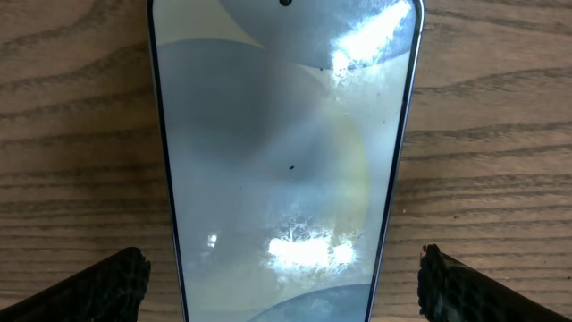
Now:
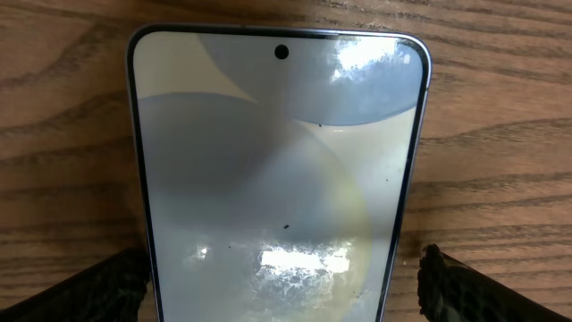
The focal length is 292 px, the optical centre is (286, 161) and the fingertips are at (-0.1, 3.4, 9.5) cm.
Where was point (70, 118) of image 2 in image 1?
[99, 68]
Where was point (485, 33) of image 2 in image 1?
out of view
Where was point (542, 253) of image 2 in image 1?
[535, 203]
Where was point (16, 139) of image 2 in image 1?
[51, 89]
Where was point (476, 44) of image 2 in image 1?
out of view
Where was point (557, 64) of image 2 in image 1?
[550, 14]
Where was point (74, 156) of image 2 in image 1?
[103, 104]
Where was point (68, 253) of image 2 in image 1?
[97, 197]
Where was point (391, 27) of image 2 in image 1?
out of view
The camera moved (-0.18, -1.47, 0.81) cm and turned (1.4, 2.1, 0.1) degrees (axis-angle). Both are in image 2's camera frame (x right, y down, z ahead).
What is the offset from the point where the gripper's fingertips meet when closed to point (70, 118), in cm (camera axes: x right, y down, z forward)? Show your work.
In image 1: (99, 68)
Lens distortion: small
Corrected for the turn = (99, 68) rotated by (-1.4, -2.1, -0.1) degrees = (85, 74)
Shift in y = 74 - 118 = -44 px
Pixels from centre = 74 - 161 = -87 px
Depth = (focal length * move down - pixels from centre * move ahead) / shift = (292 * (-1.47) - (-87) * 0.81) / (-44) = (-429.24 - (-70.47)) / (-44) = -358.77 / (-44) = 8.2 cm
Right of the camera = (x - centre x) * depth / focal length = (70 - 286) * 8.2 / 292 = -6.1 cm
Down from the camera = (y - centre y) * depth / focal length = (118 - 161) * 8.2 / 292 = -1.2 cm
Offset = (right, down, depth) - fingertips = (-6.1, -1.2, 8.2) - (-0.1, 3.4, 9.5) = (-6.0, -4.6, -1.3) cm
Would the fingertips close on that exact spot? no
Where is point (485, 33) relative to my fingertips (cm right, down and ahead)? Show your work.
In image 1: out of view, so can't triangulate
Depth: about 7.9 cm
Right of the camera = (x - centre x) * depth / focal length = (485 - 286) * 7.9 / 292 = 5.4 cm
Down from the camera = (y - centre y) * depth / focal length = (33 - 161) * 7.9 / 292 = -3.5 cm
Offset = (right, down, depth) - fingertips = (5.4, -3.5, 7.9) - (-0.1, 3.4, 9.5) = (5.5, -6.9, -1.6) cm
Would the fingertips close on that exact spot? no
